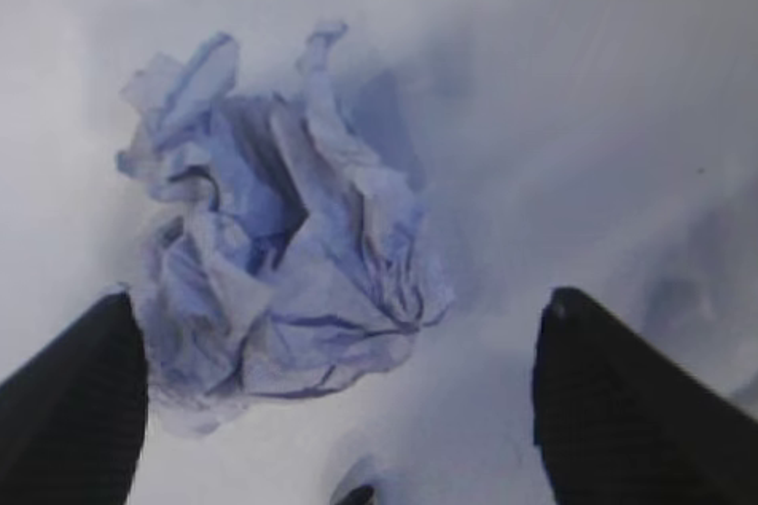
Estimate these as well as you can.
### Where do I need to move, side to side and up and down, to be pointing at the crumpled waste paper @ (277, 262)?
Left: 0.9cm, up: 0.5cm.

### Given the gripper's current pointing direction, how far ahead of the fingertips is the crumpled waste paper @ (277, 262)?
0.6cm.

